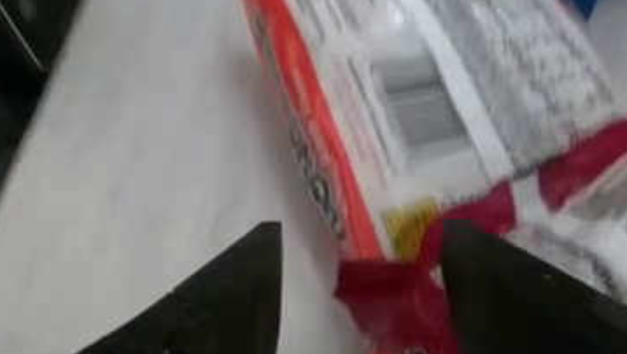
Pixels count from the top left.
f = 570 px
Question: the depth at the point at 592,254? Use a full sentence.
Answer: The camera sees the point at 592,254 at a depth of 113 mm.

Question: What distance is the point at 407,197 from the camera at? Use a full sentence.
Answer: The point at 407,197 has a depth from the camera of 142 mm.

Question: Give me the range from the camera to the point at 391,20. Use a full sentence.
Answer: The distance between the lens and the point at 391,20 is 162 mm.

